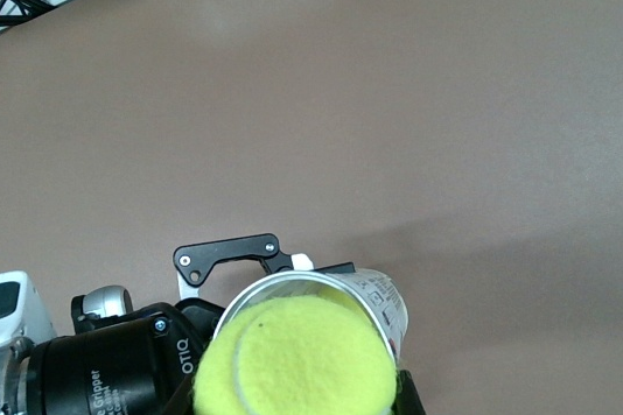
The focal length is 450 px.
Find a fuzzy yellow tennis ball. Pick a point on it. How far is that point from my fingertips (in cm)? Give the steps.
Where the fingertips would meet: pixel (298, 389), depth ~ 16.4 cm
Fuzzy yellow tennis ball: pixel (295, 386), depth ~ 12.4 cm
Forward = object depth - fingertip depth = 12.4 - 16.4 = -4.0 cm
Right of the fingertips ~ 0.2 cm
Down from the fingertips ~ -1.5 cm
Distance = sqrt(forward**2 + right**2 + down**2) = sqrt((-4.0)**2 + 0.2**2 + (-1.5)**2) = 4.3 cm
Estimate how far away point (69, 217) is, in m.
0.463
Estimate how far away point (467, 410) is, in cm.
36.9
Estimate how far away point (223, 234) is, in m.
0.424
